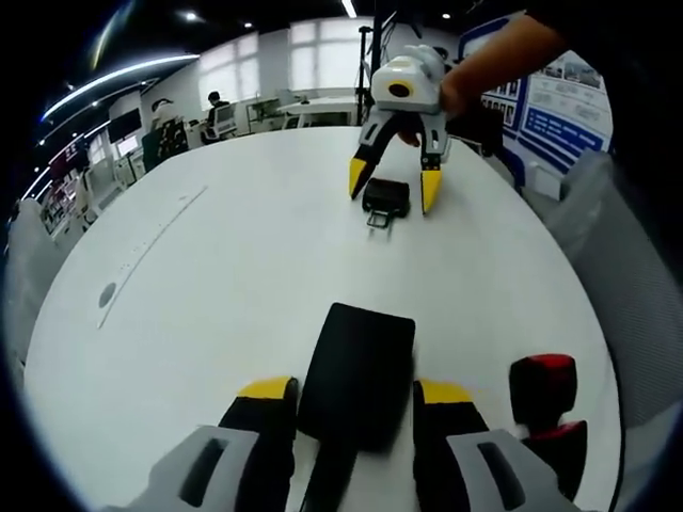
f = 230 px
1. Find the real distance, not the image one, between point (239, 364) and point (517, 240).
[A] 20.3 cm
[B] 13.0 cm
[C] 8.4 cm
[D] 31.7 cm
[D] 31.7 cm
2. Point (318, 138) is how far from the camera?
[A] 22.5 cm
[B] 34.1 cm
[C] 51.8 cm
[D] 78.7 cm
[C] 51.8 cm
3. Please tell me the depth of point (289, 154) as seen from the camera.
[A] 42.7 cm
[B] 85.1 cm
[A] 42.7 cm
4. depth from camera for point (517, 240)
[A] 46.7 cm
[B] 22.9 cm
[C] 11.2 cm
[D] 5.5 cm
[B] 22.9 cm
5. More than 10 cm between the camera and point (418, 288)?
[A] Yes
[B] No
[A] Yes
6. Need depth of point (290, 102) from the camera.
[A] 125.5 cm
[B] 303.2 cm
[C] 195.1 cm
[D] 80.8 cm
[C] 195.1 cm
